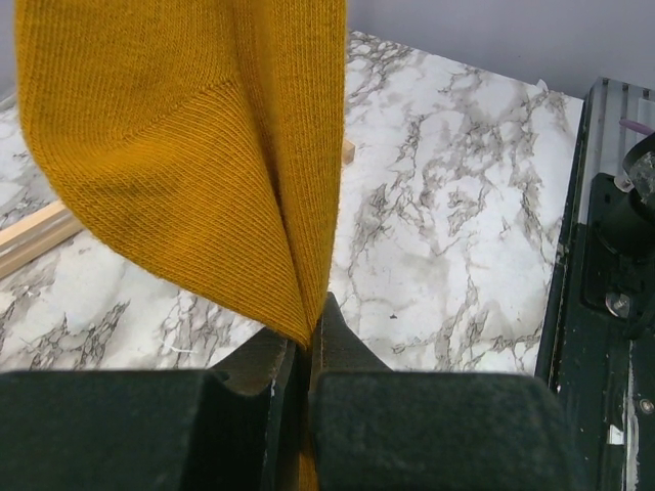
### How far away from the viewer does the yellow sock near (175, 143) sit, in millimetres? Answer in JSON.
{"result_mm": 92}

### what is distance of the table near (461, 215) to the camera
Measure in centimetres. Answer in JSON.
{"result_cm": 46.6}

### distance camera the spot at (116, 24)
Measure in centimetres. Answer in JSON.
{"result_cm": 8.1}

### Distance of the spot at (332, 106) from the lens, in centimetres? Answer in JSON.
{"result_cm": 8.8}

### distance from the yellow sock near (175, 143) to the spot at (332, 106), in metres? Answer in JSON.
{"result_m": 0.037}

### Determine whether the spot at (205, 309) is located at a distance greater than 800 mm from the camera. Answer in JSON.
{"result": false}

